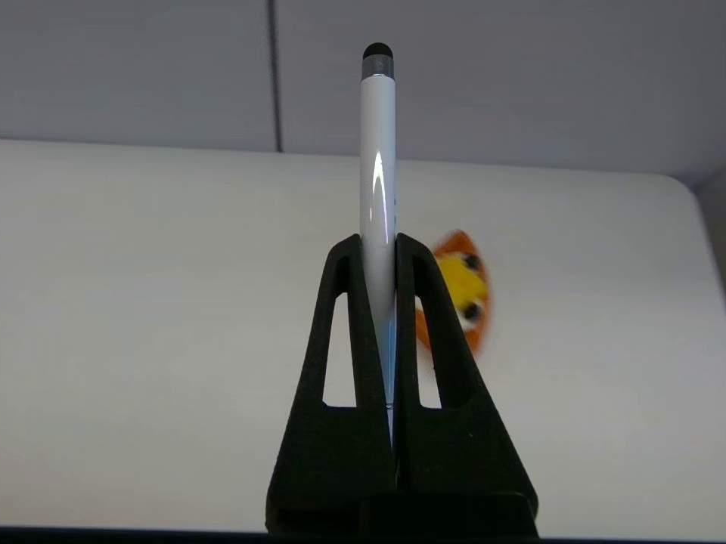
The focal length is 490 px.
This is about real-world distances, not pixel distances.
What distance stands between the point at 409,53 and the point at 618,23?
0.134m

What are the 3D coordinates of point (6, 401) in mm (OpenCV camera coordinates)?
(-253, 92, 325)

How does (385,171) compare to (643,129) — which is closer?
(385,171)

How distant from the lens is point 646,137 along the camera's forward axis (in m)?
0.440

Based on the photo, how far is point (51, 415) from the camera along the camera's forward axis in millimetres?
326

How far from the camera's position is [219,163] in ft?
1.415

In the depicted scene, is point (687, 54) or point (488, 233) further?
point (488, 233)

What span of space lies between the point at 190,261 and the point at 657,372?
39.1 centimetres

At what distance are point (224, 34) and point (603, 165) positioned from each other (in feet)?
1.190

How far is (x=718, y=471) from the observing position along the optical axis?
0.385 m

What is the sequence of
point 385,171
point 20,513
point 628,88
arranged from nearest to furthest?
point 385,171
point 20,513
point 628,88

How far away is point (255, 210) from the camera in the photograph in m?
0.419

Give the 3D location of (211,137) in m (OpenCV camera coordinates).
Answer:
(-0.134, -0.119, 0.421)

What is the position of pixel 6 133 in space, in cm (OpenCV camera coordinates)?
(-31.5, -12.3, 40.8)

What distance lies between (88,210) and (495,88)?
343 mm

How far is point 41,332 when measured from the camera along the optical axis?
1.146 ft

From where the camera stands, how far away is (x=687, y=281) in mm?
454

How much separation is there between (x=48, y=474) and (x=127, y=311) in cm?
12.3

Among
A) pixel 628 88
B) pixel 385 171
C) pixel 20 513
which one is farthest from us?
pixel 628 88

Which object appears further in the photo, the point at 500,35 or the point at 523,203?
the point at 523,203

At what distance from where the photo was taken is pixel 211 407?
346 millimetres

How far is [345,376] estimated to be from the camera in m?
0.369

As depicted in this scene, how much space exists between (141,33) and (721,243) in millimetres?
567
